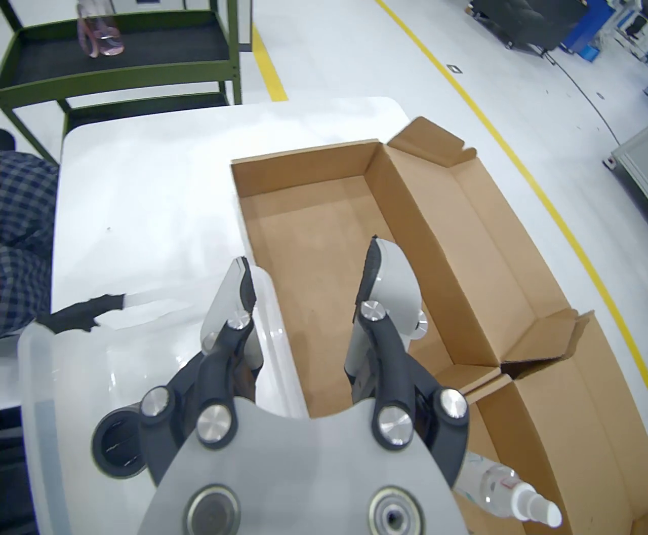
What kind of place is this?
A workshop or lab space
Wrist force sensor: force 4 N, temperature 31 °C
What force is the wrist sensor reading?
4 N
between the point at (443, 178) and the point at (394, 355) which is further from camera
the point at (443, 178)
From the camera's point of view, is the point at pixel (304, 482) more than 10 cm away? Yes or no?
no
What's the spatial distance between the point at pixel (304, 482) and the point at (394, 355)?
4.0 cm
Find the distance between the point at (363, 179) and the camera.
39.2 cm
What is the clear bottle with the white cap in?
Box
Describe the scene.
A grey two-fingered gripper reaches over a white table holding a clear plastic bin and open cardboard boxes. A clear bottle with a white cap lies in the box at the lower right. Behind the table are a green cart with dark shelves and a pale floor marked with yellow lines.
